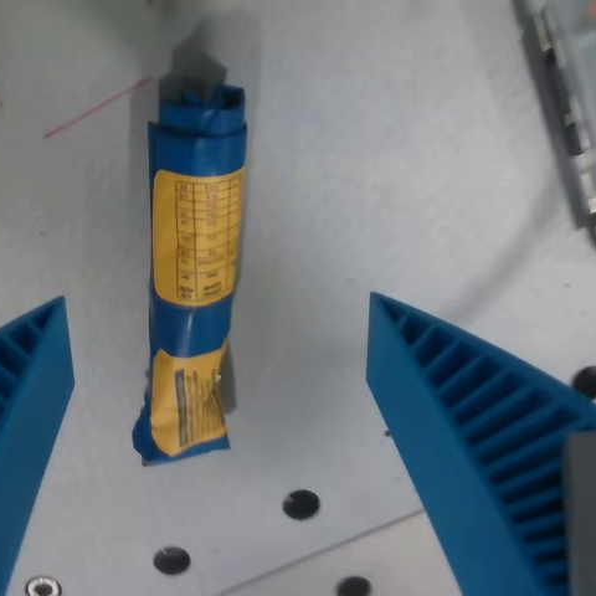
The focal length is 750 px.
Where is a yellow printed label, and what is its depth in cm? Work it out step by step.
Position in the image: (198, 211)
Edges: (153, 237), (239, 237)
Size in pixels = 239 − 153 = 86 px
Real size ≈ 3.1 cm
Distance from the camera = focal length × real size ÷ size in pixels = 750 × 3.1 ÷ 86 = 27.0 cm
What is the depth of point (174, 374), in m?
0.288
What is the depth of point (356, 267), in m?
0.308
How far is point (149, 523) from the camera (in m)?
0.362
